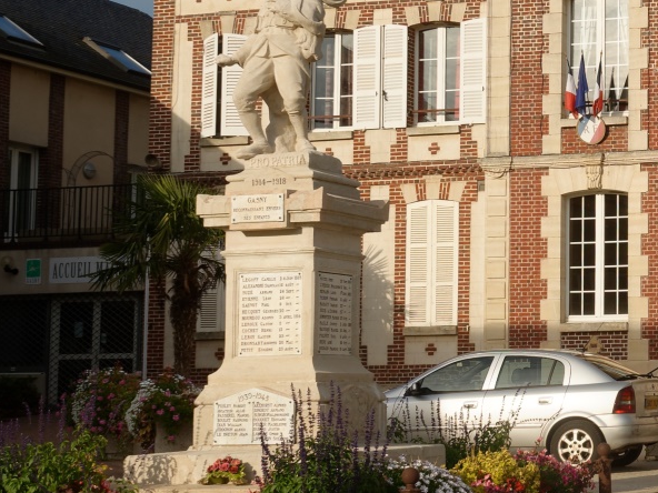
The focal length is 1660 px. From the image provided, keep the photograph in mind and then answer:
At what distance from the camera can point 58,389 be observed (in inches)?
1188

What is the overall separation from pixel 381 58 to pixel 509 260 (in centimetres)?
403

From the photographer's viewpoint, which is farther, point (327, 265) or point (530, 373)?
point (530, 373)

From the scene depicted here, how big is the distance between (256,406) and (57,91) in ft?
67.0

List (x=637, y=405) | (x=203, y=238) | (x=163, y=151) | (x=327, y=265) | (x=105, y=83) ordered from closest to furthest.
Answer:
(x=327, y=265) → (x=637, y=405) → (x=203, y=238) → (x=163, y=151) → (x=105, y=83)

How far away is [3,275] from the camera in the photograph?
100.0 ft

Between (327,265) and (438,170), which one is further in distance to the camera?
(438,170)

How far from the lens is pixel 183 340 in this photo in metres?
24.3

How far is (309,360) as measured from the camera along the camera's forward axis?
1312cm

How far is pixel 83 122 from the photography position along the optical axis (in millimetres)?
33159

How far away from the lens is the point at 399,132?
2662cm

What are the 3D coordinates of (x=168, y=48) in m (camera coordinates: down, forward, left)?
(-3.42, 28.40, 2.77)

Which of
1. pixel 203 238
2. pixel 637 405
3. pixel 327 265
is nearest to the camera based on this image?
pixel 327 265

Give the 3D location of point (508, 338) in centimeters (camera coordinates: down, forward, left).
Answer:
(139, 2527, -272)

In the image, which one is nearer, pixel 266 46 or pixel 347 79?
pixel 266 46

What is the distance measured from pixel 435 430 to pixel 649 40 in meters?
10.6

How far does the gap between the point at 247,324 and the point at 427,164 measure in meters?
13.1

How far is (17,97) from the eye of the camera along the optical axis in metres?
31.5

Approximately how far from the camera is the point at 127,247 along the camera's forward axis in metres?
24.3

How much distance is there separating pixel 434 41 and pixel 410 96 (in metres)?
0.98

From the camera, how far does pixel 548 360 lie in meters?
17.9

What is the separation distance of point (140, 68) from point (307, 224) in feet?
74.1

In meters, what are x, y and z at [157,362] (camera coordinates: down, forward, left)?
(1.94, 27.65, 2.87)
